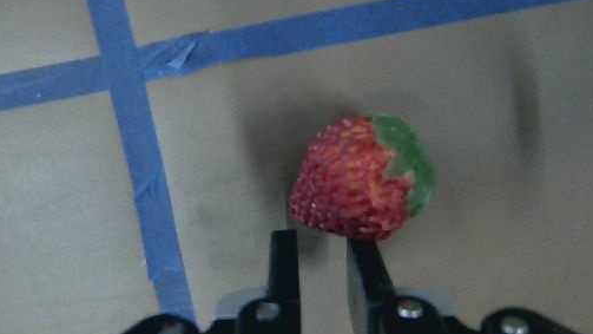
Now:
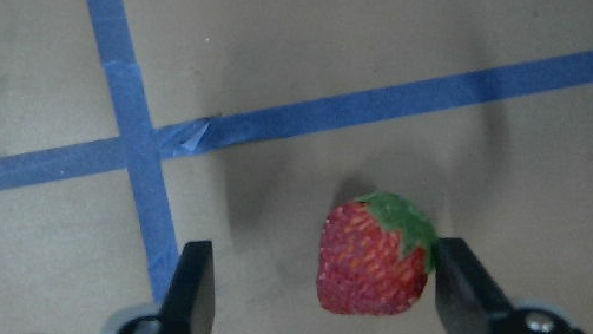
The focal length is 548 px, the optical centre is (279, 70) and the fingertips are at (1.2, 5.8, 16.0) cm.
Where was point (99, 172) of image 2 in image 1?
[79, 95]
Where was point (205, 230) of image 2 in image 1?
[195, 157]
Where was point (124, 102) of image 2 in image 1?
[104, 17]
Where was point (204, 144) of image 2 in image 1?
[191, 63]
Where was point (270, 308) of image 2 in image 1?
[266, 241]
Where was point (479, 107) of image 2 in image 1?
[488, 21]
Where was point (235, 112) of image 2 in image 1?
[224, 28]
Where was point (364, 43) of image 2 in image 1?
out of view
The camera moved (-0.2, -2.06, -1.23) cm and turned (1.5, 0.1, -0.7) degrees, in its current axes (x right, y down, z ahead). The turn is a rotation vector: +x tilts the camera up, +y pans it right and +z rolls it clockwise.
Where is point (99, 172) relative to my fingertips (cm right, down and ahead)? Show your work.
In image 1: (79, 95)
Lens distortion: small
Without the rotation = (79, 95) rotated by (-1.5, -0.1, 0.7) degrees = (77, 107)
Shift in y = 107 - 172 = -65 px
Pixels from centre = 107 - 70 = 37 px
Depth = (focal length * move down - pixels from centre * move ahead) / shift = (548 * (-2.06) - 37 * (-1.23)) / (-65) = (-1128.88 - (-45.51)) / (-65) = -1083.37 / (-65) = 16.7 cm
Right of the camera = (x - centre x) * depth / focal length = (99 - 279) * 16.7 / 548 = -5.5 cm
Down from the camera = (y - centre y) * depth / focal length = (172 - 70) * 16.7 / 548 = 3.1 cm
Offset = (right, down, depth) - fingertips = (-5.5, 3.1, 16.7) - (1.2, 5.8, 16.0) = (-6.7, -2.7, 0.7) cm
Between the fingers? no
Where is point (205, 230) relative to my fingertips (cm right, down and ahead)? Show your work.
In image 1: (195, 157)
Lens distortion: small
Without the rotation = (195, 157) rotated by (-1.5, -0.1, 0.7) degrees = (192, 171)
Shift in y = 171 - 230 = -59 px
Pixels from centre = 171 - 70 = 101 px
Depth = (focal length * move down - pixels from centre * move ahead) / shift = (548 * (-2.06) - 101 * (-1.23)) / (-59) = (-1128.88 - (-124.23)) / (-59) = -1004.65 / (-59) = 17.0 cm
Right of the camera = (x - centre x) * depth / focal length = (205 - 279) * 17.0 / 548 = -2.3 cm
Down from the camera = (y - centre y) * depth / focal length = (230 - 70) * 17.0 / 548 = 5.0 cm
Offset = (right, down, depth) - fingertips = (-2.3, 5.0, 17.0) - (1.2, 5.8, 16.0) = (-3.5, -0.8, 1.0) cm
Between the fingers? maybe
